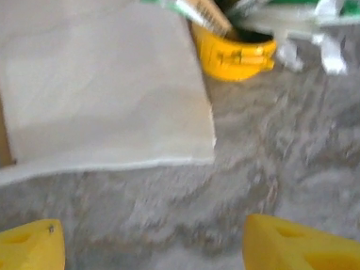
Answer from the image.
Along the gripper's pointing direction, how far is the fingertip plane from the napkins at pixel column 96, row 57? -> 30.5 cm
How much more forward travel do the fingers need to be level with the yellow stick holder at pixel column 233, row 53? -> 22.6 cm
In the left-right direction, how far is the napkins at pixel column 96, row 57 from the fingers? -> left: 5.6 cm
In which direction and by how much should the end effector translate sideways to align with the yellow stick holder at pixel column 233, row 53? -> right: 7.1 cm
